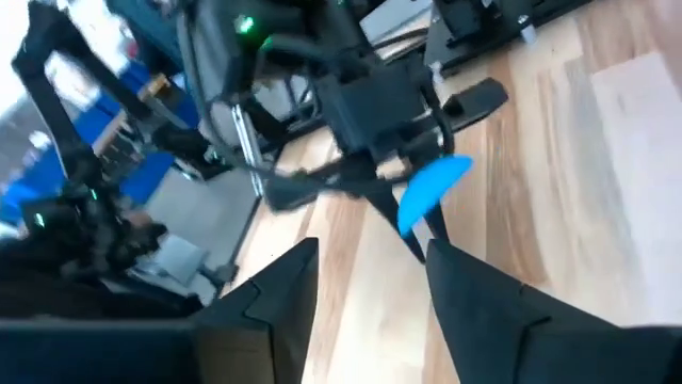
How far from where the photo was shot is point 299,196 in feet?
0.78

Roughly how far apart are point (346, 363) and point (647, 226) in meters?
0.23

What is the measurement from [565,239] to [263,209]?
435mm

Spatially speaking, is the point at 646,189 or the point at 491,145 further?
the point at 491,145

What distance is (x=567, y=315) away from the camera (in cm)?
5.9

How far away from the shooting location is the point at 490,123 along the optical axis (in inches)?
13.54

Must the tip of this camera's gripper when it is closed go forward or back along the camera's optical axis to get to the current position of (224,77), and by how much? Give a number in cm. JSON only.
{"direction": "forward", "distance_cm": 8.7}

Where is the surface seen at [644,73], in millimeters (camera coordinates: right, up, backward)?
(234, 93, -266)

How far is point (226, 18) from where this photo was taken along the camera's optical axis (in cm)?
18.8

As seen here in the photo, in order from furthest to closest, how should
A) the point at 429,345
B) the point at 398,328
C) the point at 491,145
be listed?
the point at 491,145, the point at 398,328, the point at 429,345

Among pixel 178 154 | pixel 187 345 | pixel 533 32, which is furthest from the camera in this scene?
pixel 178 154

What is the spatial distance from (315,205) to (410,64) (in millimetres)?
304

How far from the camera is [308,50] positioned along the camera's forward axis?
0.21 meters

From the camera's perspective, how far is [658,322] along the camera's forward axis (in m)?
0.18

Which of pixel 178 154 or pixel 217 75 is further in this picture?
pixel 178 154

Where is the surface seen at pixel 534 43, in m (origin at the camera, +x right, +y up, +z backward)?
(0.207, 0.161, -0.369)

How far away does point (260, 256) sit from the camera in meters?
0.49

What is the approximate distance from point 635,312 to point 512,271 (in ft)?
0.23

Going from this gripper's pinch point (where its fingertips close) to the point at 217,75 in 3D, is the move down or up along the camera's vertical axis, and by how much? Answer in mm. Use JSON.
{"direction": "up", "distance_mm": 87}

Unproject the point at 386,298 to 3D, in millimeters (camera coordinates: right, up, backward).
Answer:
(40, -91, -304)

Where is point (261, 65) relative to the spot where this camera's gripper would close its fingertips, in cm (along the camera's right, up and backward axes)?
(-5.7, 9.4, -9.6)

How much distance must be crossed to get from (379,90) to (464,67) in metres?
0.29

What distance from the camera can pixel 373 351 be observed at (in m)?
0.28

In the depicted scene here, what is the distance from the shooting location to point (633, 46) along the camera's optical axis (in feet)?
0.94

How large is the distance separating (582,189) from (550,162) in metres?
0.04

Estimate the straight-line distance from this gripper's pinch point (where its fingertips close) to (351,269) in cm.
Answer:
25.2

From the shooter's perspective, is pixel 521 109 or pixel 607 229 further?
pixel 521 109
